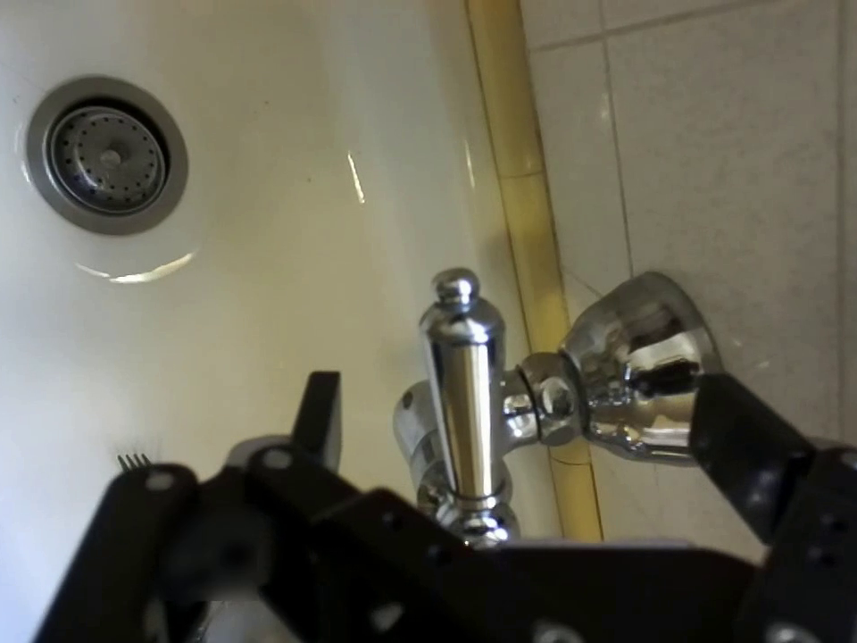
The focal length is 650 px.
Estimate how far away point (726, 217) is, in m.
0.187
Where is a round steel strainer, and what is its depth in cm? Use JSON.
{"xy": [107, 154], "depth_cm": 50.8}
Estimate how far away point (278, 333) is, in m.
0.576
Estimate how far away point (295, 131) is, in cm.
52.0
